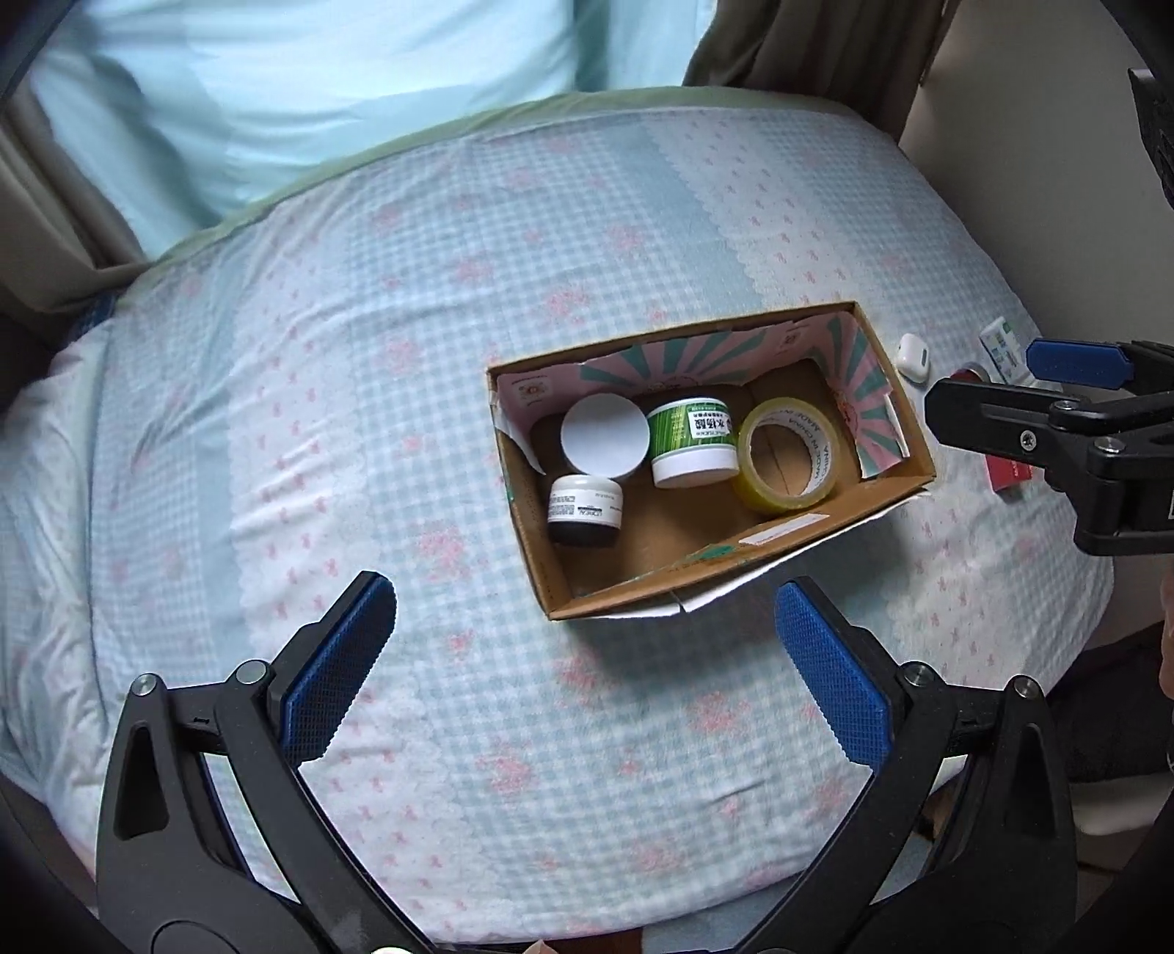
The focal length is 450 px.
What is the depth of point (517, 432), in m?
0.326
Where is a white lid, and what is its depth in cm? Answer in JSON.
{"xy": [605, 428], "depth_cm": 34.8}
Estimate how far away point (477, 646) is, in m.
0.338
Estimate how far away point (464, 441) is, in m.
0.390
